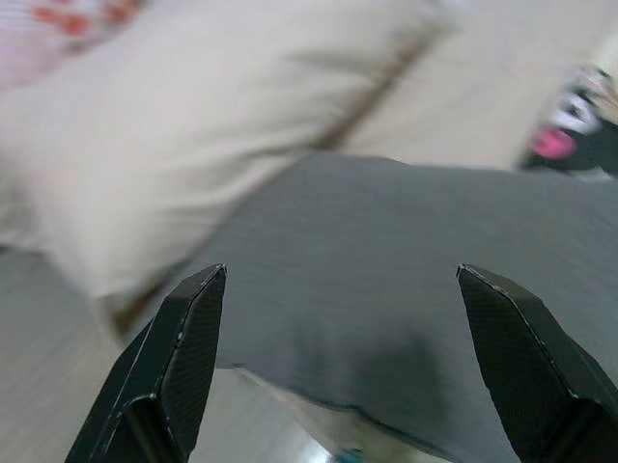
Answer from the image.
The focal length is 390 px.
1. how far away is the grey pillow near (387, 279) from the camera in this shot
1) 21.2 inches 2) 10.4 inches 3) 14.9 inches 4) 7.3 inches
2)
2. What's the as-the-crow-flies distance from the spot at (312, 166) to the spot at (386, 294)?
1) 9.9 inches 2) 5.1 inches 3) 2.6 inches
2)
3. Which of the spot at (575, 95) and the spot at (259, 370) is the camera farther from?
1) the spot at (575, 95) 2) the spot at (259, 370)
1)
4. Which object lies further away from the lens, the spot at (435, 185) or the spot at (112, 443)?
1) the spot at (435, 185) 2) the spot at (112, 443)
1)
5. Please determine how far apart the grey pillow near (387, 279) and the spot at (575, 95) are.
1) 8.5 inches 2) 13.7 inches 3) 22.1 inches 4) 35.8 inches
2)
